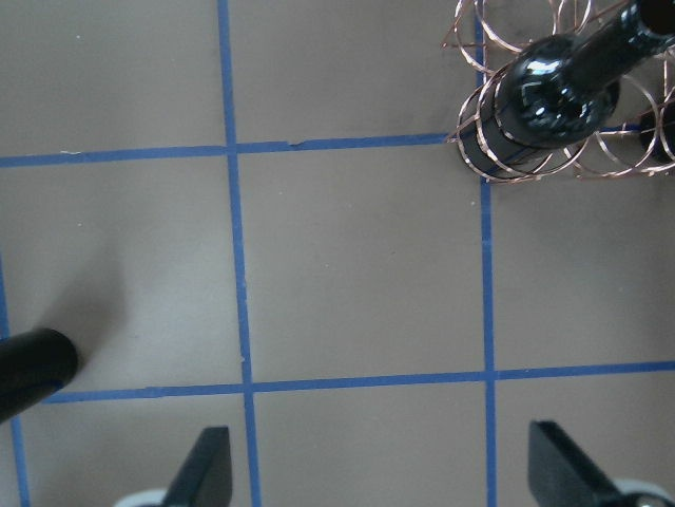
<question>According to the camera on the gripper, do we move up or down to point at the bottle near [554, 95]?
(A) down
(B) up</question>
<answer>(B)</answer>
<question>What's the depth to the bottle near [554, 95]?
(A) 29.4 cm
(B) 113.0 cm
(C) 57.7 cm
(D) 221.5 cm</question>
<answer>(A)</answer>
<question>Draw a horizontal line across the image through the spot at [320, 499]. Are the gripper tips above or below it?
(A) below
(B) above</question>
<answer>(B)</answer>
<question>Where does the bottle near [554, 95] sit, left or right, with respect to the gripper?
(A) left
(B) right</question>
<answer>(B)</answer>
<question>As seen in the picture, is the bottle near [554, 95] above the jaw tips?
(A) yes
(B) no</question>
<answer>(A)</answer>
